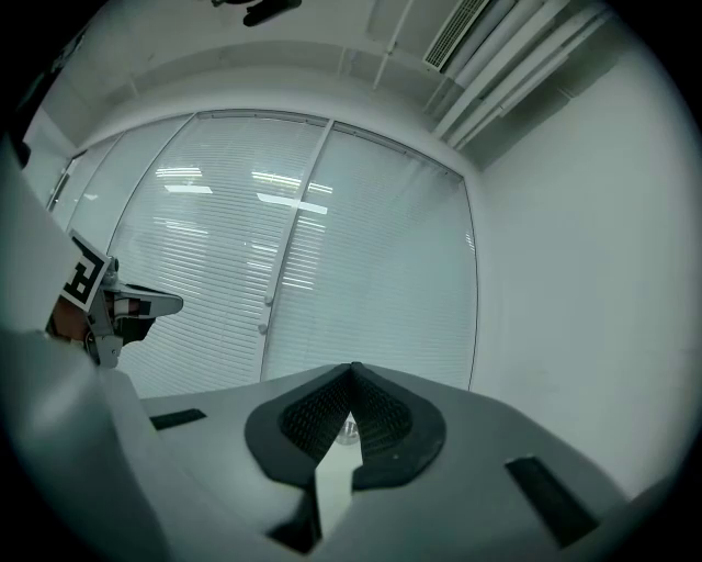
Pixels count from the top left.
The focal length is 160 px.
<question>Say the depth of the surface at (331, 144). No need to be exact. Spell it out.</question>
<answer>Eighty-two centimetres</answer>
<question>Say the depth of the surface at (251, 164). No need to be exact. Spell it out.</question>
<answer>Sixty-seven centimetres</answer>
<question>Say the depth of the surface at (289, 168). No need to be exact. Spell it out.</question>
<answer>Seventy-one centimetres</answer>
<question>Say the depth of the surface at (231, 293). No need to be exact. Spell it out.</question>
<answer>Fifty-six centimetres</answer>
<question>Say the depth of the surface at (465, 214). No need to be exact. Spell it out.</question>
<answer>Ninety-nine centimetres</answer>
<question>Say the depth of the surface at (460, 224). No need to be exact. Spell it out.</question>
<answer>Ninety-five centimetres</answer>
